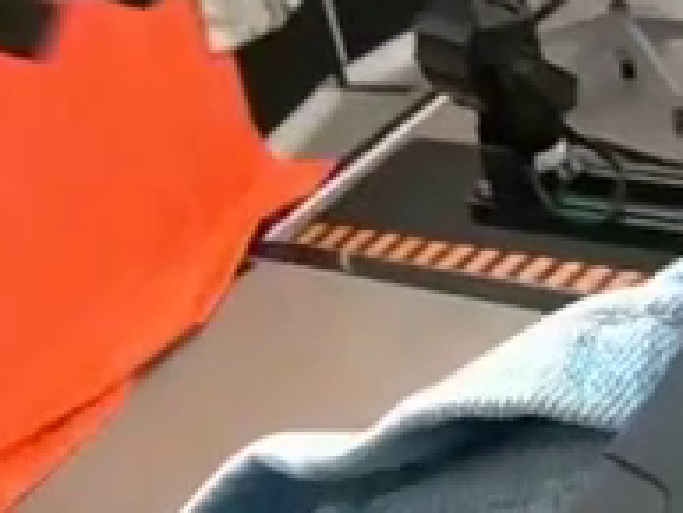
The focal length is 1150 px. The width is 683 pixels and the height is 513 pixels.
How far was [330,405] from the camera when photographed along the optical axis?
2377 mm

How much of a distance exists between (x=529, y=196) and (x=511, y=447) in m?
0.736

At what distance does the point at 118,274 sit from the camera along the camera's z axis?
275.4 cm

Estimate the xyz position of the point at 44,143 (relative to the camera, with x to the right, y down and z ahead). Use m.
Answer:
(-0.589, -0.240, 2.609)

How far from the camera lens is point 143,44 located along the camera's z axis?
2817mm

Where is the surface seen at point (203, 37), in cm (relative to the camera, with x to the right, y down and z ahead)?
(-31.7, -53.9, 295.8)

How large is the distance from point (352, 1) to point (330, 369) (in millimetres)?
1378

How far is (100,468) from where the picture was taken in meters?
2.398

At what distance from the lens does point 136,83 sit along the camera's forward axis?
2.796m

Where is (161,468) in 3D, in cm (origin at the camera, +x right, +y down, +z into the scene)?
(-31.7, 39.6, 234.3)

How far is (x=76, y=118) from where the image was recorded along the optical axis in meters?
2.668

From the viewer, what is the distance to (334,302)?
8.919 ft

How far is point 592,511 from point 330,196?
305.2 cm

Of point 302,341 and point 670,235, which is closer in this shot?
point 670,235

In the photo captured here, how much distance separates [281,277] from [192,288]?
20.0 cm

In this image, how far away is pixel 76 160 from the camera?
2670 millimetres

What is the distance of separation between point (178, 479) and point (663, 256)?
1.669 metres

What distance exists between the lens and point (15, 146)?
8.399ft

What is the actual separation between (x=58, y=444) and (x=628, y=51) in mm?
1634
